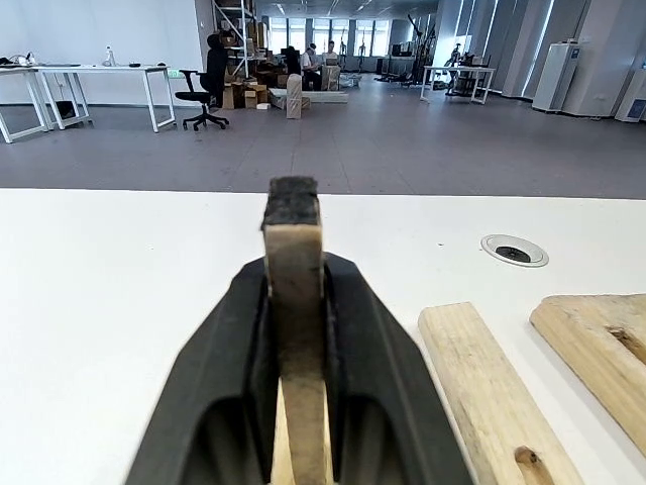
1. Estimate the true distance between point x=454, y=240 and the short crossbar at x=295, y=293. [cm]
29.0 cm
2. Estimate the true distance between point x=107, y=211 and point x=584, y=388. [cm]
45.2 cm
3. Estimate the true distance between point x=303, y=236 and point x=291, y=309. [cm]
1.8 cm
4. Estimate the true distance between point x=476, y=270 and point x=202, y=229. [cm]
27.3 cm
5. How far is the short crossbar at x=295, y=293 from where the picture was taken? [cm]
6.8 cm
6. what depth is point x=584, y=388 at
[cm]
17.5 cm
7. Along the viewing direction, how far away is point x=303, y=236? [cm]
6.4 cm
